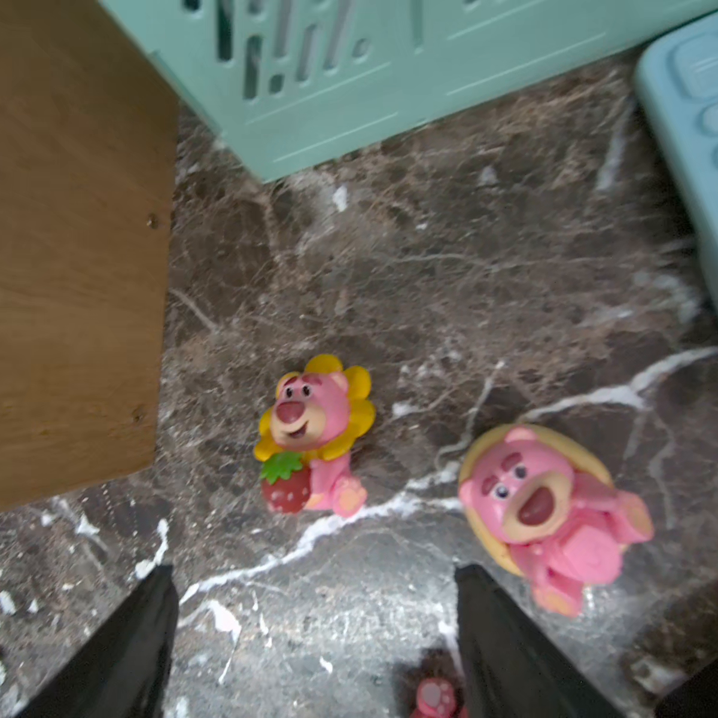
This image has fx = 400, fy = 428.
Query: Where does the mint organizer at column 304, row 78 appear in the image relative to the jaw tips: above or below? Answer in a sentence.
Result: In the image, the mint organizer at column 304, row 78 is above the jaw tips.
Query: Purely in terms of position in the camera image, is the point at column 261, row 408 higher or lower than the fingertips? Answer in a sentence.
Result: In the camera image, the point at column 261, row 408 appears higher than the fingertips.
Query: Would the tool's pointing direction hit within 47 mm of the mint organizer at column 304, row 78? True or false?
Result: false
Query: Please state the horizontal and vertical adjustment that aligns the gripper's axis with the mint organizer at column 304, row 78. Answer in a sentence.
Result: Go 5 mm to the left and 109 mm up.
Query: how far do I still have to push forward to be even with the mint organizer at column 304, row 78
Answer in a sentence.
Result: I'd say 114 mm.
